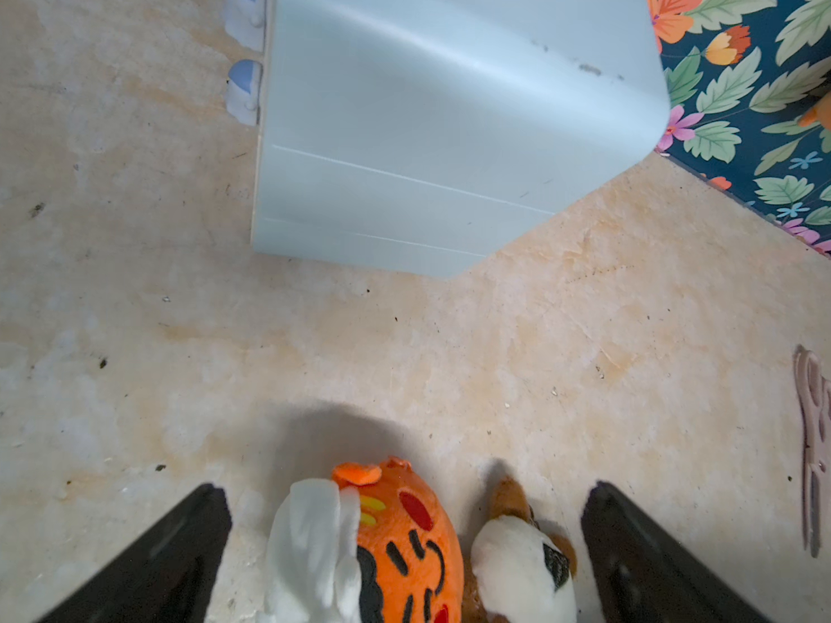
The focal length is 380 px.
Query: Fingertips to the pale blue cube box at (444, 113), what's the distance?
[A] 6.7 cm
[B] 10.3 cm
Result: [B]
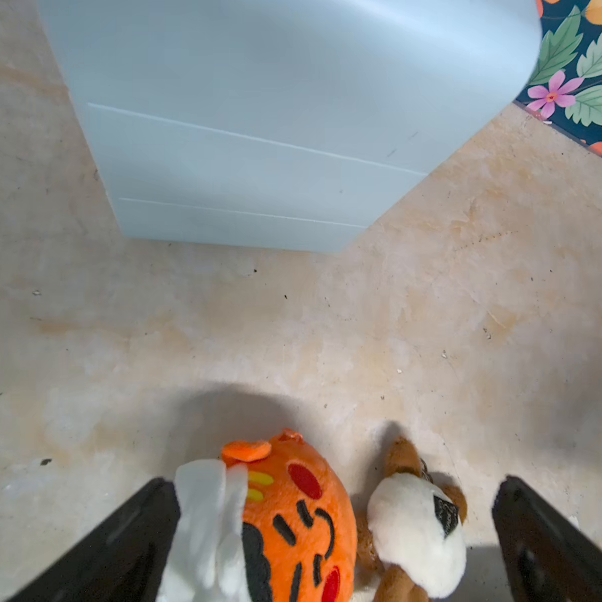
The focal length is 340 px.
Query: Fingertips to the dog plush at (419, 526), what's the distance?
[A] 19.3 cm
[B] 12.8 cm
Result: [B]
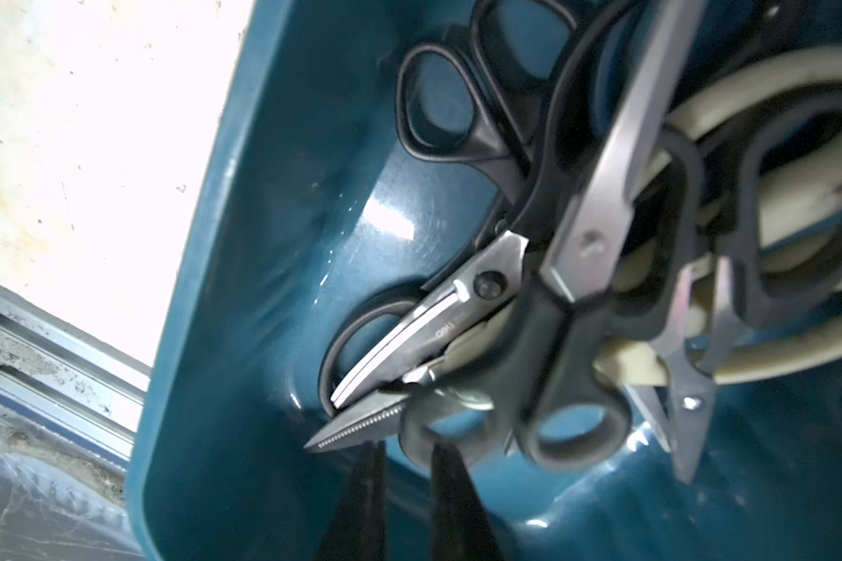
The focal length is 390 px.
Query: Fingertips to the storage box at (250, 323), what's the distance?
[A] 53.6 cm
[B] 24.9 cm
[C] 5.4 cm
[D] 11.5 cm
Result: [C]
